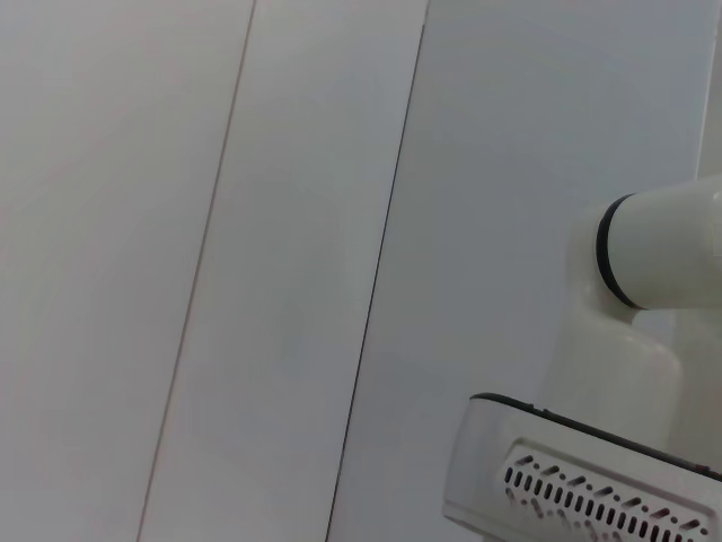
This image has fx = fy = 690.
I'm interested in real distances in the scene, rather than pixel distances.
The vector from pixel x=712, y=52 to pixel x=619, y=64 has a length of 11.2 centimetres.
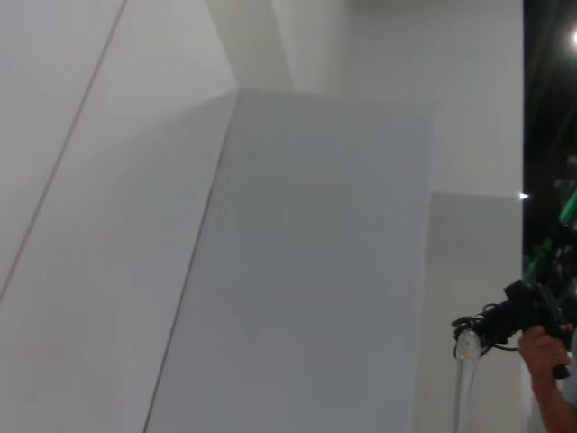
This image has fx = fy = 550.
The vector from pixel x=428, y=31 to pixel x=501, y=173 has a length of 80.8 centimetres.
